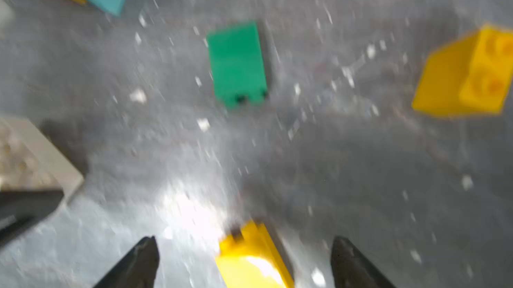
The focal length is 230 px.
Question: If a vertical line is drawn on the image halfway between the yellow brick seen at (x=468, y=70) and the green brick seen at (x=235, y=52), is the green brick seen at (x=235, y=52) to its right or left?
Answer: left

Question: If this photo were printed on thin paper and held up to a light, would the yellow brick seen at (x=468, y=70) look to the right or left of the green brick seen at (x=235, y=52) when seen from the front?
Answer: right

